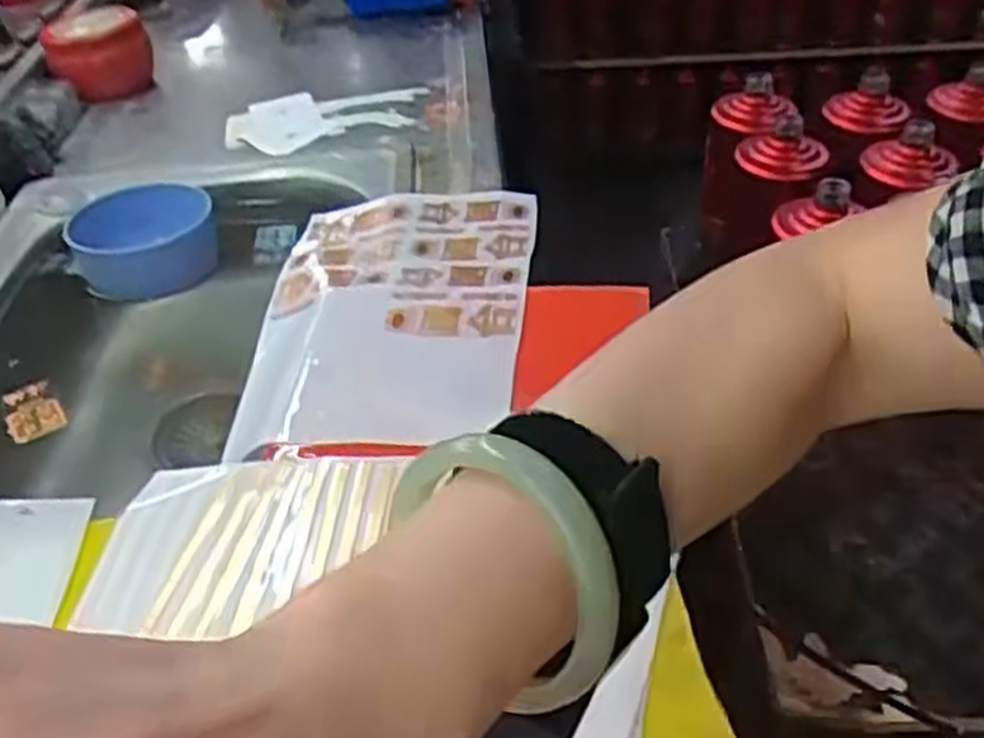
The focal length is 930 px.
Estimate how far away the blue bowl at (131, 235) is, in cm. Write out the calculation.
Endpoints: (63, 240), (218, 240)
Actual size ≈ 12.6 cm
Size in the image = 218 - 63 = 155 px
Distance from the camera = focal length × actual size / size in the image = 930 × 12.6 / 155 = 75.6 cm
